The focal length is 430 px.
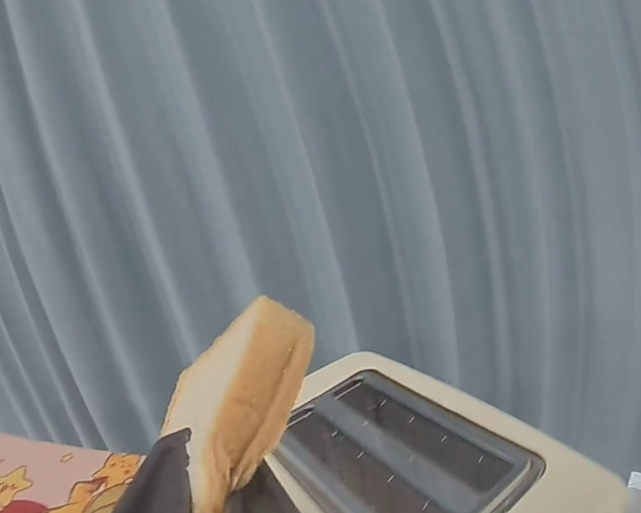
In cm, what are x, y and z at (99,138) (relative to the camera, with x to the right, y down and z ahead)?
(-51.3, -28.0, 88.6)

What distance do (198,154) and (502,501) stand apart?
76.8cm

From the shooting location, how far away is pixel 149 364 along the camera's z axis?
3.470ft

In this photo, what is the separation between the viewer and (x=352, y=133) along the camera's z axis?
30.32 inches

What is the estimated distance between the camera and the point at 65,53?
80.9 centimetres

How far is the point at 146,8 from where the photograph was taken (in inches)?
28.03

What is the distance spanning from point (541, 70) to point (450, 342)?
1.689 feet

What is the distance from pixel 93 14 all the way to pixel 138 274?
2.062 ft

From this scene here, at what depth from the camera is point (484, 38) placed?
2.174ft

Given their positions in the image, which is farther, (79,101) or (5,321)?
(5,321)

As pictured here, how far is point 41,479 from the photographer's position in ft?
1.463

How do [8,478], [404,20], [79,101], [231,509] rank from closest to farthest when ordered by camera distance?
[231,509] < [8,478] < [404,20] < [79,101]

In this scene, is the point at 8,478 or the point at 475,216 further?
the point at 475,216

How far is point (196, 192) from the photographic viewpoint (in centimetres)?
84.7

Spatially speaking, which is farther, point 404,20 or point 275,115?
point 275,115

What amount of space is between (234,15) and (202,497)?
2.668 ft

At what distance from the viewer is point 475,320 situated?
2.757 feet

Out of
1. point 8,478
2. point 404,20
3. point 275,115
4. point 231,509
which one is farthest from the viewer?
point 275,115

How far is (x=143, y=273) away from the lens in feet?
3.277

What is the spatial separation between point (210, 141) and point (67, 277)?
583mm

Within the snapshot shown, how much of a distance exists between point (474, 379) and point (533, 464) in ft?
2.528

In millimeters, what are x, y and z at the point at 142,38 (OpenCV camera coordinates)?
(-349, -449, 750)

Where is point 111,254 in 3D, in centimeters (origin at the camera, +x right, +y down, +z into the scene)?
(-50.9, 0.0, 96.3)
